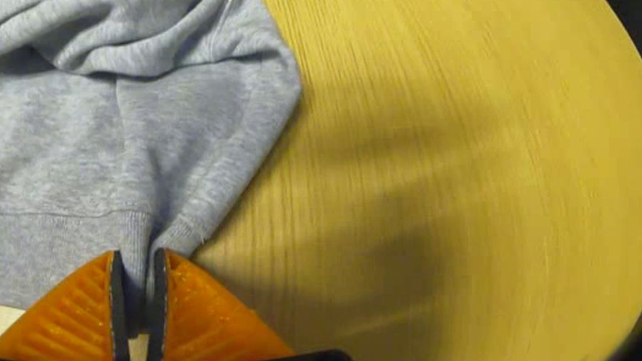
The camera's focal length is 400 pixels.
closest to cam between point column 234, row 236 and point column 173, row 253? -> point column 173, row 253
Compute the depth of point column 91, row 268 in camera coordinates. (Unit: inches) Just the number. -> 4.6
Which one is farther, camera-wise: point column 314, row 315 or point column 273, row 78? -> point column 273, row 78
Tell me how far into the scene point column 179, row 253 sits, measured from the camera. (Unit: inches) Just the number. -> 5.8
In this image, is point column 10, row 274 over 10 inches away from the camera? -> no
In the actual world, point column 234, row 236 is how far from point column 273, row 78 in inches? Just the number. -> 3.6
